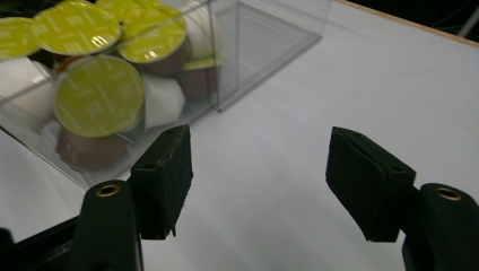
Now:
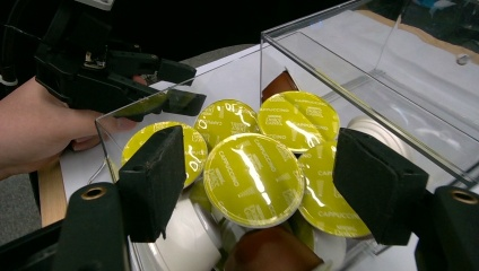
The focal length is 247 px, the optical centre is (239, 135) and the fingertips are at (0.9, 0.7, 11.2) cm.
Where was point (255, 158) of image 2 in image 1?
[78, 18]
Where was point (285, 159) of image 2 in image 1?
[106, 19]
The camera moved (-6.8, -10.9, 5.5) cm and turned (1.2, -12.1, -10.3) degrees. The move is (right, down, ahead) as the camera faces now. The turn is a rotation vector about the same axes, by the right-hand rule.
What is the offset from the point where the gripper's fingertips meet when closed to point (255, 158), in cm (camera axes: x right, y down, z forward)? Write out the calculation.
Same point in image 1: (78, 18)
Lens distortion: small
Without the rotation = (78, 18) rotated by (-1.2, 12.1, 10.3) degrees = (165, 15)
Parallax in y = 15 - 158 = -143 px
Pixels from centre = 15 - 135 = -120 px
Depth = (focal length * move down - pixels from centre * move ahead) / parallax = (247 * (-10.9) - (-120) * 5.5) / (-143) = (-2692.3 - (-660)) / (-143) = -2032.3 / (-143) = 14.2 cm
Right of the camera = (x - centre x) * depth / focal length = (255 - 239) * 14.2 / 247 = 0.9 cm
Down from the camera = (y - centre y) * depth / focal length = (158 - 135) * 14.2 / 247 = 1.3 cm
Offset = (right, down, depth) - fingertips = (0.9, 1.3, 14.2) - (0.9, 0.7, 11.2) = (0.0, 0.6, 3.0) cm
Would closing now pinch that exact spot? no
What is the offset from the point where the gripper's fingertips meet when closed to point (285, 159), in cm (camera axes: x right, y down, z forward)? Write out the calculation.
Same point in image 1: (106, 19)
Lens distortion: small
Without the rotation = (106, 19) rotated by (-1.2, 12.1, 10.3) degrees = (188, 18)
Parallax in y = 18 - 159 = -141 px
Pixels from centre = 18 - 135 = -117 px
Depth = (focal length * move down - pixels from centre * move ahead) / parallax = (247 * (-10.9) - (-117) * 5.5) / (-141) = (-2692.3 - (-643.5)) / (-141) = -2048.8 / (-141) = 14.5 cm
Right of the camera = (x - centre x) * depth / focal length = (285 - 239) * 14.5 / 247 = 2.7 cm
Down from the camera = (y - centre y) * depth / focal length = (159 - 135) * 14.5 / 247 = 1.4 cm
Offset = (right, down, depth) - fingertips = (2.7, 1.4, 14.5) - (0.9, 0.7, 11.2) = (1.8, 0.7, 3.3) cm
Would closing now pinch that exact spot? no
